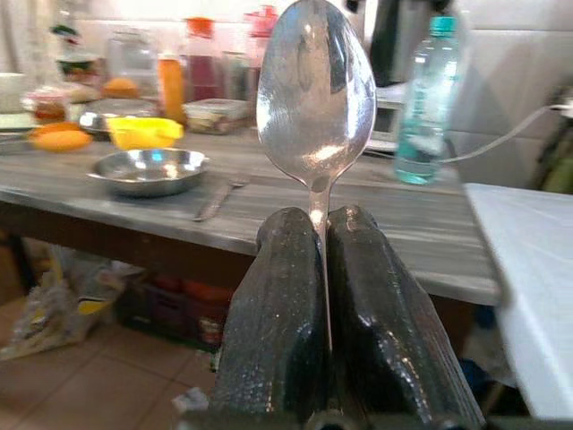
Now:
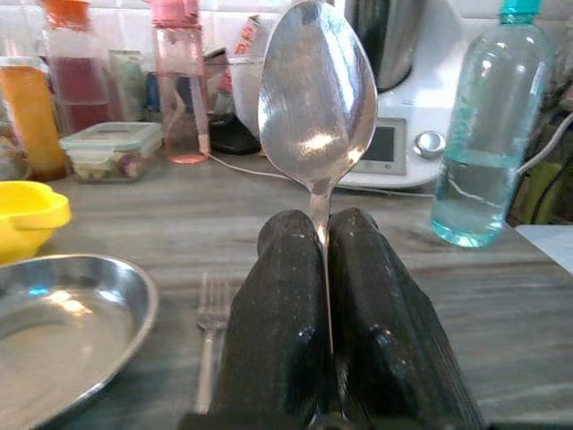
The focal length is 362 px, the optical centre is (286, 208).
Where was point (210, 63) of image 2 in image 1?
hidden
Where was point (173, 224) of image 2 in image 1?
[235, 154]
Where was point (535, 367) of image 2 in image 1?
[387, 222]
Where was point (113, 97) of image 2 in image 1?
[221, 82]
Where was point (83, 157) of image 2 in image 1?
[195, 114]
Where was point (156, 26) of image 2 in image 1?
[250, 36]
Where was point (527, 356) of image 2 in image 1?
[389, 219]
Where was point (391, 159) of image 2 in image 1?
[391, 132]
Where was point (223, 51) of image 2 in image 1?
hidden
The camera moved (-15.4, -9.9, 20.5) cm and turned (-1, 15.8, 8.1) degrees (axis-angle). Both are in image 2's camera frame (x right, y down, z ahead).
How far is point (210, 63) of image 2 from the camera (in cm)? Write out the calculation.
Match in image 1: hidden, so can't triangulate
Depth ≈ 62.0 cm
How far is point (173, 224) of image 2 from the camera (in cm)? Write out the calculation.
Match in image 1: (235, 154)
Lens distortion: small
Corrected for the turn = (235, 154) rotated by (1, -15.8, -8.1) degrees = (118, 159)
Shift in y = 159 − 224 = -65 px
Pixels from centre = 159 − 208 = -49 px
Depth = (focal length × move down − pixels from centre × move ahead) ÷ shift = (362 × (-9.9) − (-49) × 20.5) ÷ (-65) = (-3583.8 − (-1004.5)) ÷ (-65) = -2579.3 ÷ (-65) = 39.7 cm
